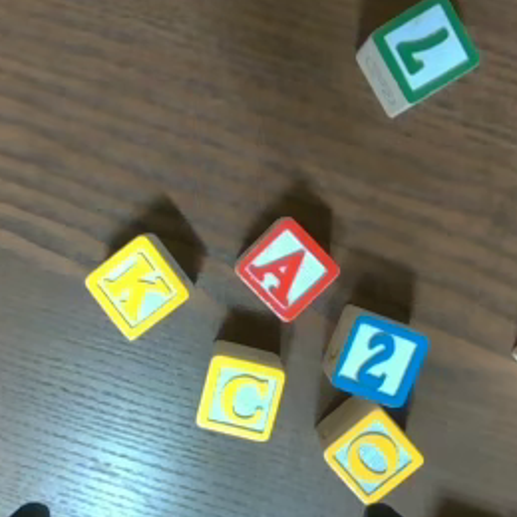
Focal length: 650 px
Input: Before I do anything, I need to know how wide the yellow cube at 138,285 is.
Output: Around 3.3 cm, I'd say.
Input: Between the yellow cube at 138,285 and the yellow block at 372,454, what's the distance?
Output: I'd say 11.3 cm.
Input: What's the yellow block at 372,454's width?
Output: I'd put it at 3.6 cm.
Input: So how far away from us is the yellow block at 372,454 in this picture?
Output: Looks like 25.3 cm.
